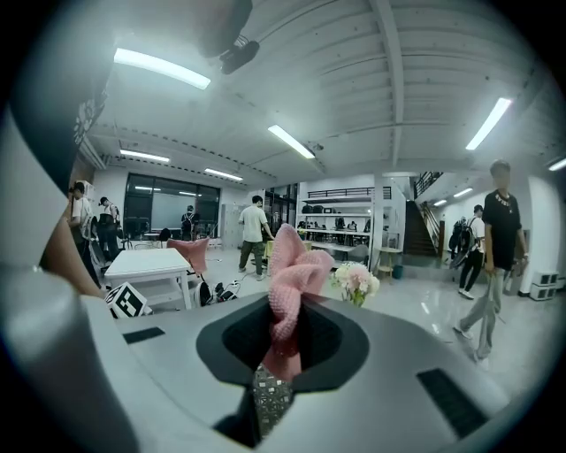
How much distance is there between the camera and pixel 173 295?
777 mm

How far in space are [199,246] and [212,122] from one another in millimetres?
2114

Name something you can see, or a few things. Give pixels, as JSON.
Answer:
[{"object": "pink cloth", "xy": [291, 265]}]

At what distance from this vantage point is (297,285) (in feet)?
0.28

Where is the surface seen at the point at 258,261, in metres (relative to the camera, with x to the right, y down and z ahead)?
(-0.569, 0.701, 2.641)

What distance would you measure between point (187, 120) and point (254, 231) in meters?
2.39

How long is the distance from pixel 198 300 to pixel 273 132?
2396 millimetres

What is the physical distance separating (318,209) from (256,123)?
237.1 centimetres

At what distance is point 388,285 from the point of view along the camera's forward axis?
7.060 feet

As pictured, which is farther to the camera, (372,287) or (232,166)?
(232,166)

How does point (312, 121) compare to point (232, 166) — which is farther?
point (232, 166)

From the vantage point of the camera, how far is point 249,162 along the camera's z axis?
136.31 inches

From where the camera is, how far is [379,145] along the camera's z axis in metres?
2.11

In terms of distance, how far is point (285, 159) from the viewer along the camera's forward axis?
10.691 ft

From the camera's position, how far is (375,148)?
87.89 inches

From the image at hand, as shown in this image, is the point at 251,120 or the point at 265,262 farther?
the point at 265,262

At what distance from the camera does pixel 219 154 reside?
9.732 ft

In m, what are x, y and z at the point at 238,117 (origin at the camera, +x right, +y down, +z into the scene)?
(-0.790, -1.800, 1.753)
